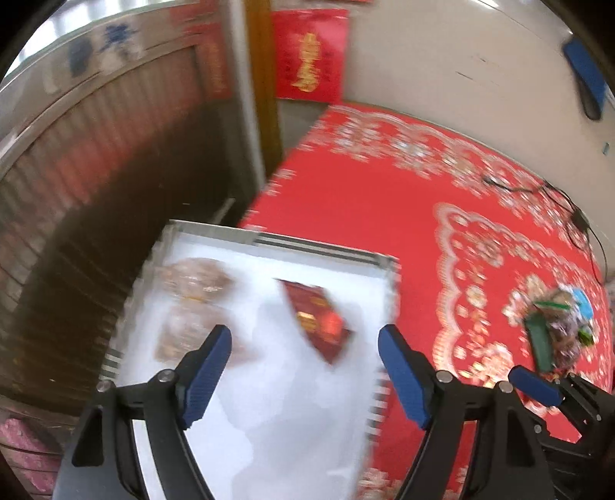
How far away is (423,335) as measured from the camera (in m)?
0.193

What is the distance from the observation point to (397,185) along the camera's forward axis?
0.979ft

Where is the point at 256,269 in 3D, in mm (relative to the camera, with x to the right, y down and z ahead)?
(-45, 5, 224)

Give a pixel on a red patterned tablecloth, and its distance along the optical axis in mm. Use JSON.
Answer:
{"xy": [384, 185], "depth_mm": 298}

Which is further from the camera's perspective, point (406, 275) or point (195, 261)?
point (406, 275)

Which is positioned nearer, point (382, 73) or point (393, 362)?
point (393, 362)

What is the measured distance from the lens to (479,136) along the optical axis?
0.417m

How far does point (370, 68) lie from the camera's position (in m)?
0.392

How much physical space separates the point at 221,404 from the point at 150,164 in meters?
0.355

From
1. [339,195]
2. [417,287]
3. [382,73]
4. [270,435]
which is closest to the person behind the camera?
[270,435]

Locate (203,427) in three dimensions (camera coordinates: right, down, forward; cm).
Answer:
(-8.3, 13.5, 14.8)

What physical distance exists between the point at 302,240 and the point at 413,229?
0.144 meters

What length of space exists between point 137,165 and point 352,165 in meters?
0.329

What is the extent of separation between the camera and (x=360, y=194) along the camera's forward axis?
11.28 inches

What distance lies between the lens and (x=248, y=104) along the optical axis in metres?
0.462

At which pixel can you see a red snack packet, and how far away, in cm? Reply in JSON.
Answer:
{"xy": [319, 321], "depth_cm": 16.2}

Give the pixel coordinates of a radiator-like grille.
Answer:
(96, 162)

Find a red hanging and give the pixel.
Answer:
(309, 58)

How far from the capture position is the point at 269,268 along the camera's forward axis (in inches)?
8.85

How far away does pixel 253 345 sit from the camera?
0.187 meters

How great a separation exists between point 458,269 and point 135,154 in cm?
46.4

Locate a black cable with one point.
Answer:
(546, 192)
